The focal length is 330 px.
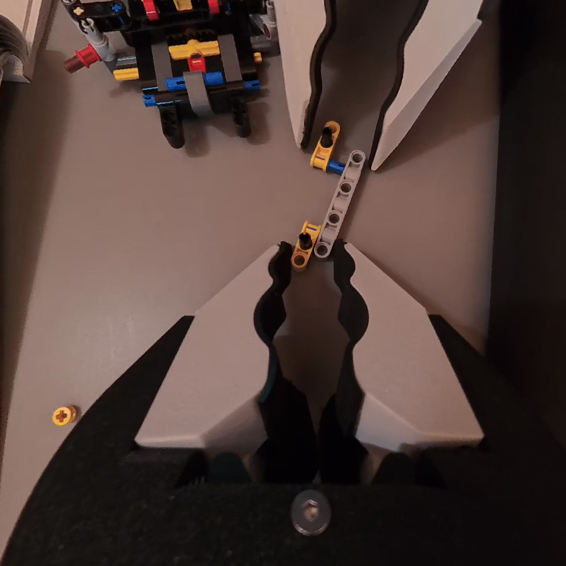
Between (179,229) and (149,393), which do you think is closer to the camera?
(149,393)

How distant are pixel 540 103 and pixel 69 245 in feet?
0.743

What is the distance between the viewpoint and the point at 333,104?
6.53 inches

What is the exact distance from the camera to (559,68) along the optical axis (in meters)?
0.136

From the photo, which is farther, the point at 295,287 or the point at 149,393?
the point at 295,287

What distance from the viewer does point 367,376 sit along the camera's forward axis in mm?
75

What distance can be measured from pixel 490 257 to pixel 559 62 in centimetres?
9.3

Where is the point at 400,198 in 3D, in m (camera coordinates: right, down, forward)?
(0.058, -0.040, 0.153)

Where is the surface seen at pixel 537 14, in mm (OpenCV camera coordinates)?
(122, -128, 145)

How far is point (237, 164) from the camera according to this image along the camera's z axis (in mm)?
165

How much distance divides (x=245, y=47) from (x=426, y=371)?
175 millimetres

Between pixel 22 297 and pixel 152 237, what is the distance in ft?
0.207

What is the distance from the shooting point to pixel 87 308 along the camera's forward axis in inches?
6.23

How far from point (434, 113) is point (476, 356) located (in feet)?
0.447

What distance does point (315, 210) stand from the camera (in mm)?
157

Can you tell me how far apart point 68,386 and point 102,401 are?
0.095m

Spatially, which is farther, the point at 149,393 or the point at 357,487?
the point at 149,393

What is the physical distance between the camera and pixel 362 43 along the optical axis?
17.1 cm

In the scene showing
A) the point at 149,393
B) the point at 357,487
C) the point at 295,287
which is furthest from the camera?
the point at 295,287

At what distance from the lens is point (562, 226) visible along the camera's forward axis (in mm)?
123

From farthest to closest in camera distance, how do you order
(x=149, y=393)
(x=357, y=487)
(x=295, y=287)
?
(x=295, y=287), (x=149, y=393), (x=357, y=487)

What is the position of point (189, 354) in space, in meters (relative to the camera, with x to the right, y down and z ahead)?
(-0.023, 0.018, 0.085)

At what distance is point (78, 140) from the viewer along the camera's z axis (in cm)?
17.5
